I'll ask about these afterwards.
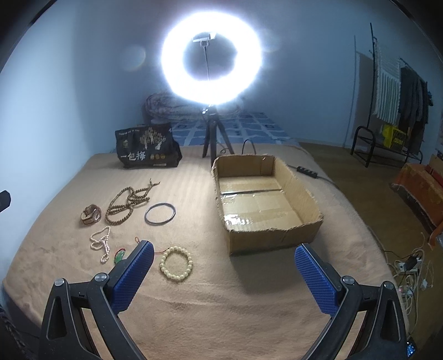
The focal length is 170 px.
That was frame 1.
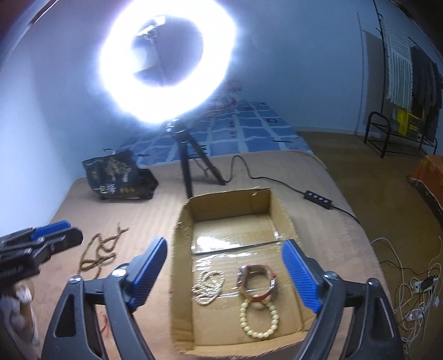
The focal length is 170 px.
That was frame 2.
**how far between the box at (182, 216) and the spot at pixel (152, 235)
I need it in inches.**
4.1

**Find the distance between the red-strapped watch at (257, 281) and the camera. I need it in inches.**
9.1

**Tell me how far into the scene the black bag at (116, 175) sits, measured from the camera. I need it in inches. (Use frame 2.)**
15.5

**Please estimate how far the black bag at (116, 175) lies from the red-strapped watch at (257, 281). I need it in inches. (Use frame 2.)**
16.5

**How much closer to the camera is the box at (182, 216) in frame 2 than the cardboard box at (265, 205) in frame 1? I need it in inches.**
2.9

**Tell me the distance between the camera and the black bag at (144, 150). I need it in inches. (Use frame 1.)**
20.2

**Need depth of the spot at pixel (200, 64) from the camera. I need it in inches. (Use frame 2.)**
8.6

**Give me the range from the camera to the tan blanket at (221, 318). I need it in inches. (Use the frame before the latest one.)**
7.2

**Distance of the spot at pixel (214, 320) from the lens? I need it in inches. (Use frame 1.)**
7.1

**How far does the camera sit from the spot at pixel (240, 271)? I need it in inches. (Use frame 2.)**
9.1

